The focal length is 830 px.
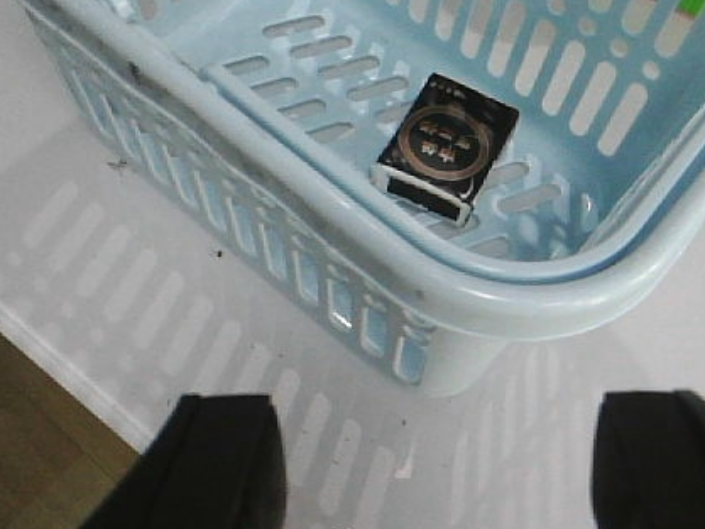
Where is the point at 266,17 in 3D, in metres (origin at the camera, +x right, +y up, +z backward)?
(-0.051, 0.146, -0.494)

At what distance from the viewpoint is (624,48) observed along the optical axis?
1.269ft

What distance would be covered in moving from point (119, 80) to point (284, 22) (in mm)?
246

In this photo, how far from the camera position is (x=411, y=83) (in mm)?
479

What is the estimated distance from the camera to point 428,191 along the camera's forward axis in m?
0.416

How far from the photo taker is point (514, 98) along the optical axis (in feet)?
1.500

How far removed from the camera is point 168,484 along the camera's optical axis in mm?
96

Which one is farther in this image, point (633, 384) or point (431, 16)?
point (431, 16)

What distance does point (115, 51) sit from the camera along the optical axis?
0.251m

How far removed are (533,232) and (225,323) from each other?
0.166 m

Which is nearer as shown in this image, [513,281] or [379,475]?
[513,281]

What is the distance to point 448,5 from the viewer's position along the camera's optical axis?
0.455 m

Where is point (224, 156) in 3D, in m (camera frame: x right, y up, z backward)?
(-0.038, 0.032, -0.250)

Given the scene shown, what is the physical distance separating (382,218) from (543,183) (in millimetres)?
252

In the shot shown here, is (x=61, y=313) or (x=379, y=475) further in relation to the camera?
(x=61, y=313)

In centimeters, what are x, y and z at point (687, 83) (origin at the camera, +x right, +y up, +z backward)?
(15.1, 8.2, -36.5)

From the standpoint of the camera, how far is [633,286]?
0.227 metres

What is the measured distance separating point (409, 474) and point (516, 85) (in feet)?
0.707

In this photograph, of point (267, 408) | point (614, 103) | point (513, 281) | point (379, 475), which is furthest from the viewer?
point (614, 103)

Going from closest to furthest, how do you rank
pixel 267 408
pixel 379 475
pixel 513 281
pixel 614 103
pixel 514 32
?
pixel 267 408 < pixel 513 281 < pixel 379 475 < pixel 614 103 < pixel 514 32

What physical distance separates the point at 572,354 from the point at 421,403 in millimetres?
82

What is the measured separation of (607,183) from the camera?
1.451ft

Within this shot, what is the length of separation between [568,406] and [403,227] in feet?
0.713
